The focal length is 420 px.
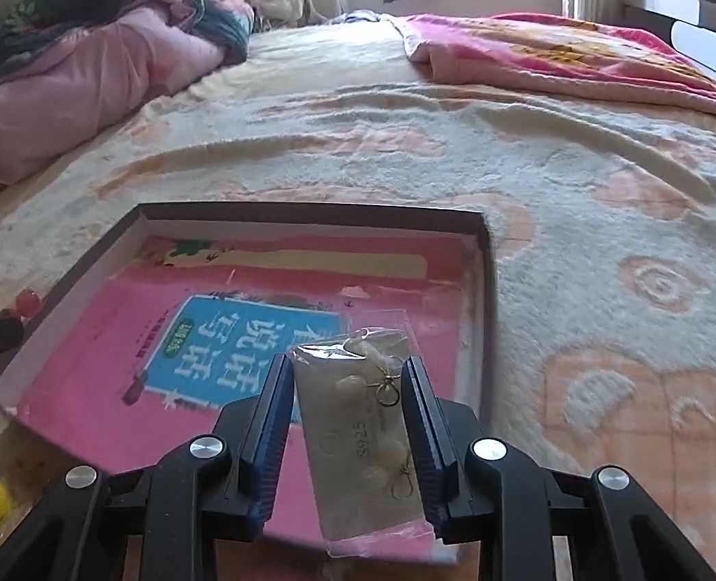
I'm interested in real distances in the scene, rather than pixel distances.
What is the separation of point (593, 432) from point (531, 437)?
3.5 centimetres

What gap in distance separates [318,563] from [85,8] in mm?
1420

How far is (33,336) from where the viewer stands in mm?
242

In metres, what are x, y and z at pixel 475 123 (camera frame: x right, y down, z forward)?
(0.148, -0.206, 0.482)

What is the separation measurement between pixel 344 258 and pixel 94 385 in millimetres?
203

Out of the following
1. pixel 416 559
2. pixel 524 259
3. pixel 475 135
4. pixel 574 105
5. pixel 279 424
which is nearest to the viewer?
pixel 279 424

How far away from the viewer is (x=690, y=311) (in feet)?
0.746

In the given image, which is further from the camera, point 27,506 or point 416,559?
point 27,506

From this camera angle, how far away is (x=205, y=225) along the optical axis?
13.56 inches

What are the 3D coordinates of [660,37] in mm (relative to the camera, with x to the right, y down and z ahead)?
(1742, -1390, 1593)

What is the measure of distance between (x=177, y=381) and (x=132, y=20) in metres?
0.868

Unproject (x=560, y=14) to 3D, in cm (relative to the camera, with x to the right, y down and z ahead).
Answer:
(130.0, -171.2, 200.5)

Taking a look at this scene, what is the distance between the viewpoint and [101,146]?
2.049 ft

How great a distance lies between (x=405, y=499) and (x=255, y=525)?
5.7 centimetres

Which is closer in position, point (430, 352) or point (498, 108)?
point (430, 352)

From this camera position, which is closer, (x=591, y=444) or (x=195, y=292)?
(x=591, y=444)

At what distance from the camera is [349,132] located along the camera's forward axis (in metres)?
0.494

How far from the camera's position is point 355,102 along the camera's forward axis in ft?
1.874

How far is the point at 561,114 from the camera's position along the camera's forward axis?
45.4 centimetres

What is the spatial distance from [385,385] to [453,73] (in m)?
0.610

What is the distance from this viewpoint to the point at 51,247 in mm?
402

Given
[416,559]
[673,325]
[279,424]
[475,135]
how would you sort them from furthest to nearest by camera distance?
[475,135]
[673,325]
[416,559]
[279,424]

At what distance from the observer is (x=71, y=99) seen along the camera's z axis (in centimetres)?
60.9
